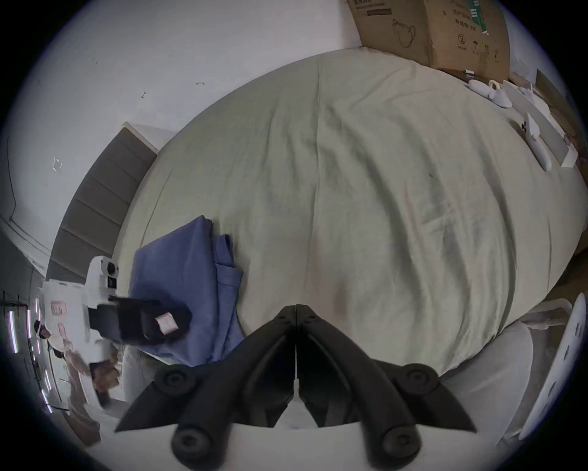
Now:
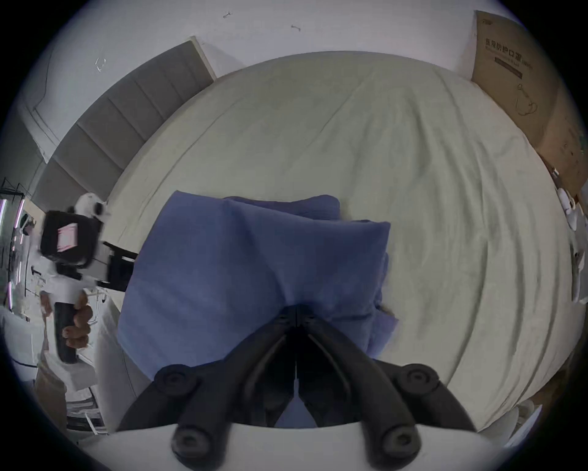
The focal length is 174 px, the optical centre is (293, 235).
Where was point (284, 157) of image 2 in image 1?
[193, 204]
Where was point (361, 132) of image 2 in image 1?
[230, 164]
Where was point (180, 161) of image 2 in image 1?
[146, 230]
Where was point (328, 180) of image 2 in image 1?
[210, 208]
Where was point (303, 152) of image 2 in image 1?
[201, 196]
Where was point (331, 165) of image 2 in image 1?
[212, 197]
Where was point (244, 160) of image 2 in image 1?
[176, 215]
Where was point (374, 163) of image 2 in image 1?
[233, 182]
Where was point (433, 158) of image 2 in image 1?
[274, 153]
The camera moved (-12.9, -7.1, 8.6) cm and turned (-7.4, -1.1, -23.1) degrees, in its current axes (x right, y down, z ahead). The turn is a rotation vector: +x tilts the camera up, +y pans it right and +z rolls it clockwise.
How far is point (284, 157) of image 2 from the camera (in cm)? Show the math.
In image 1: (193, 204)
Lens distortion: too large to triangulate
Depth by eye ≈ 19.2 cm
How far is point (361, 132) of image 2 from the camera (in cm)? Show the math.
In image 1: (230, 164)
Lens distortion: too large to triangulate
Depth by eye ≈ 18.4 cm
